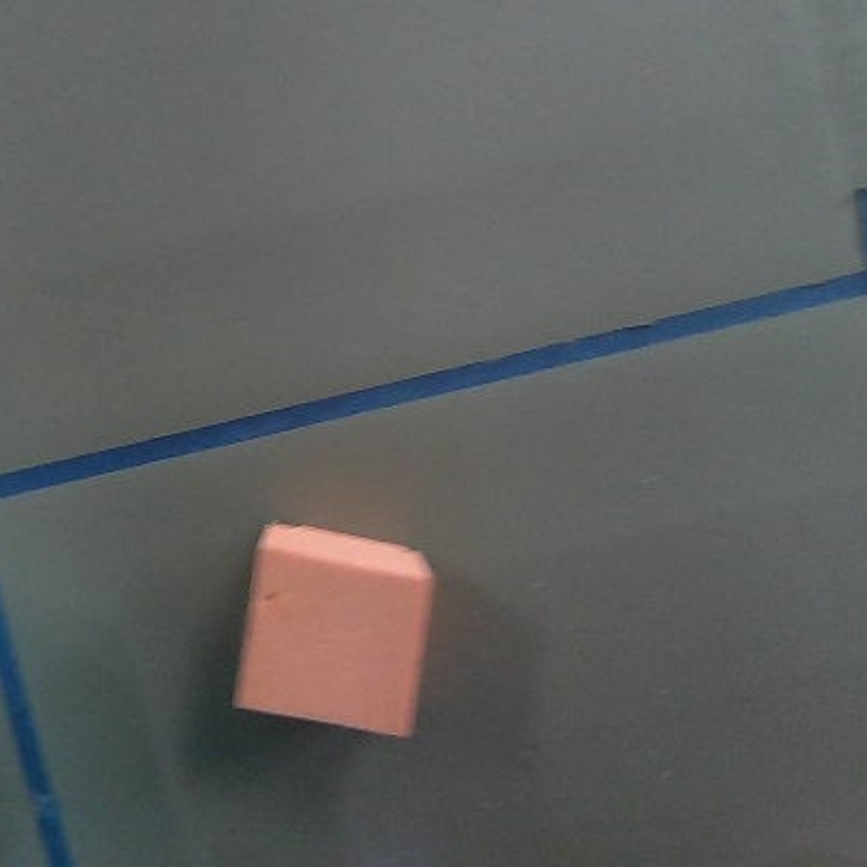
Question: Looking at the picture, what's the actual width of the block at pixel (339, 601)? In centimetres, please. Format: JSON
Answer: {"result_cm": 6.6}

